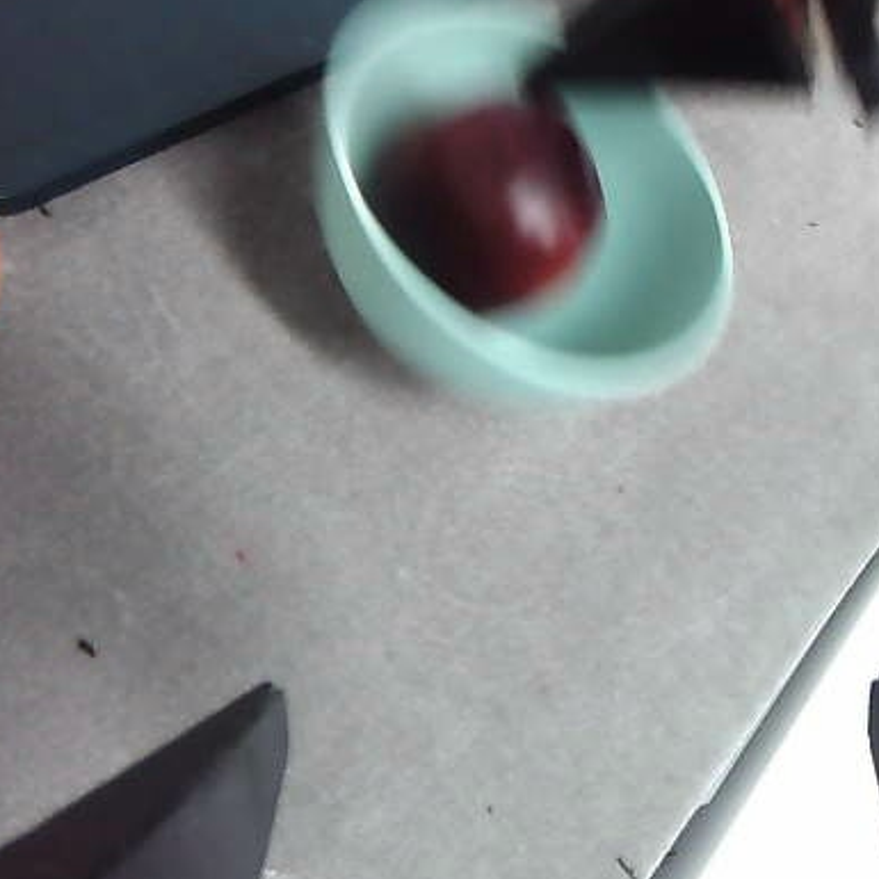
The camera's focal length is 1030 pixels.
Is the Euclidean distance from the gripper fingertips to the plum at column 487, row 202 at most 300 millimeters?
yes
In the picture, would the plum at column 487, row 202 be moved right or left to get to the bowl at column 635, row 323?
right
